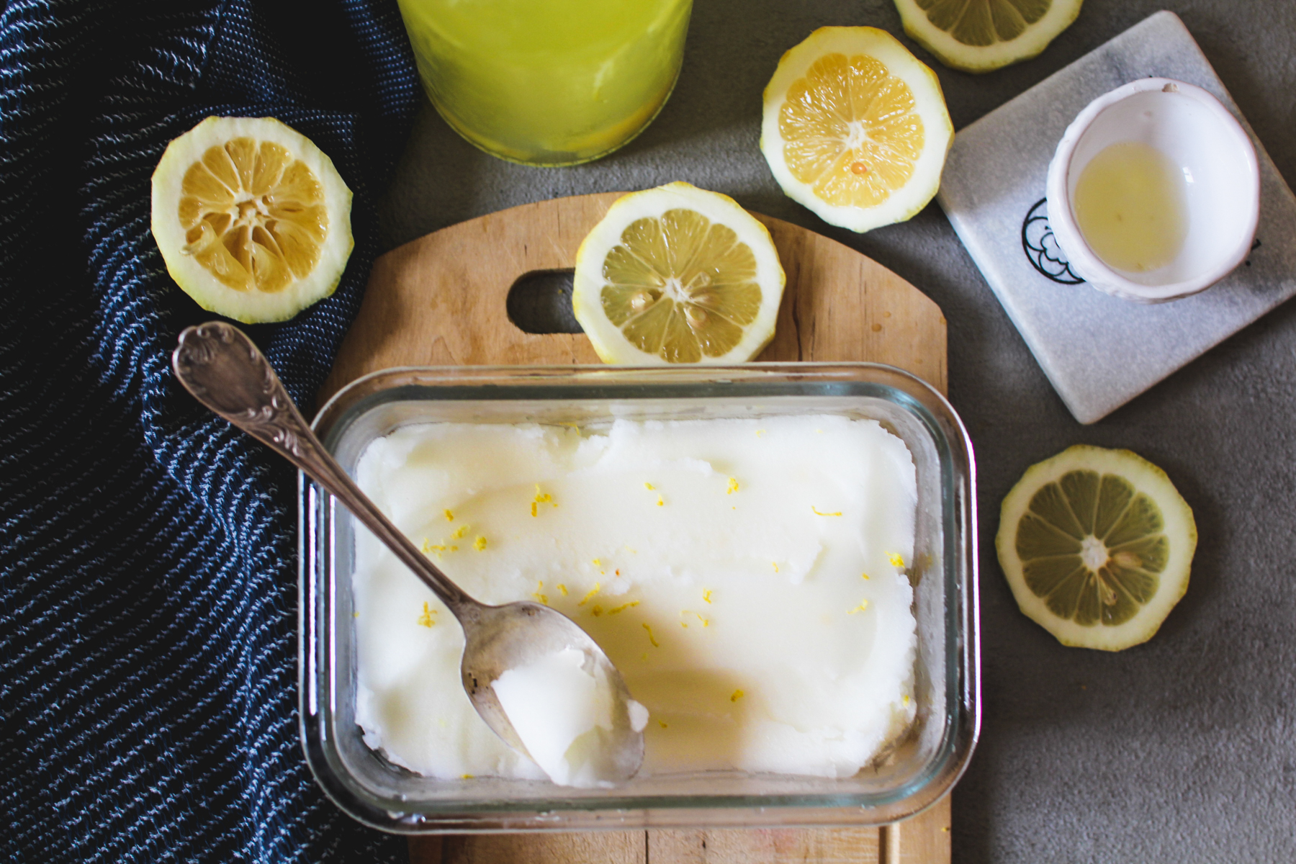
Estimate, in the real 3D scene, the distance from the glass baking dish near (656, 793) to the silver spoon near (482, 625). Report lengths in centimetres. Roughly is fine.
7 cm.
For my lab report, what is the width of the white ceramic cup (centimetres)? Roughly is fine.
7 cm.
Give the true size of the glass baking dish along its longest axis. Report lengths in centimetres. Roughly is fine.
19 cm.
